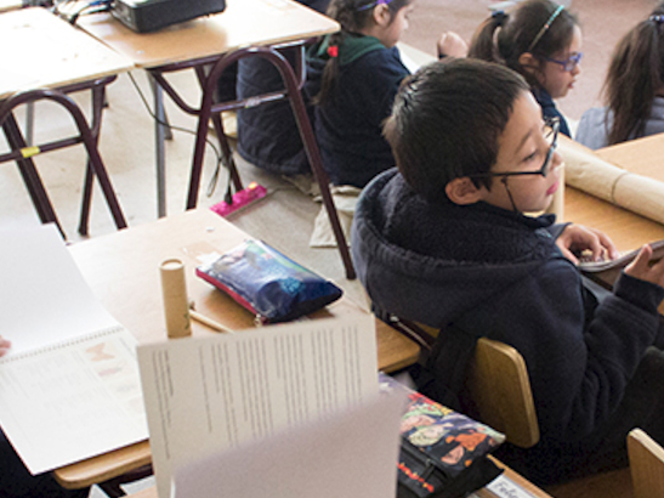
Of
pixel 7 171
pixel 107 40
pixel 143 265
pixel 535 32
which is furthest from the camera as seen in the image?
pixel 7 171

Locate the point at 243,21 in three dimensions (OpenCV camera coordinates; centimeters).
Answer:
(-26, -68, 326)

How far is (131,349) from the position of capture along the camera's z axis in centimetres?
167

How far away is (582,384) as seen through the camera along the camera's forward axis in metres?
1.63

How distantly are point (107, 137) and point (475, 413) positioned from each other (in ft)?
9.68

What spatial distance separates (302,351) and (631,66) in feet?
6.67

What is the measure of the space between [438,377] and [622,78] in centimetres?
143

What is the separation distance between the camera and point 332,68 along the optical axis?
123 inches

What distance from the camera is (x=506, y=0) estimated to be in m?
5.52

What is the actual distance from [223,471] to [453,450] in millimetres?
398

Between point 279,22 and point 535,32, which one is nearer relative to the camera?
point 535,32

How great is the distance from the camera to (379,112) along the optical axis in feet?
10.2

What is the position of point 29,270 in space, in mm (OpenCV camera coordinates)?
(-500, 36, 1812)

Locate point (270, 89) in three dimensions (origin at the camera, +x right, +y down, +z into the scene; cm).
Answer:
(-19, -50, 338)

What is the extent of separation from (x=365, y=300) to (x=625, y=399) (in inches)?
42.7

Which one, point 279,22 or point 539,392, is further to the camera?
point 279,22

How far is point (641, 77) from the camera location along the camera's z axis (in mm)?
2720

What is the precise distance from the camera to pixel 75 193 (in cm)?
382

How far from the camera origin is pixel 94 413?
4.98ft

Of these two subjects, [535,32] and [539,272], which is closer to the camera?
[539,272]

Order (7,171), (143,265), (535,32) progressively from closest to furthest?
(143,265) → (535,32) → (7,171)

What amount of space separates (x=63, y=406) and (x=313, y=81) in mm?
1891

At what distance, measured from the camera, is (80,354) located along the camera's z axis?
1.65 metres
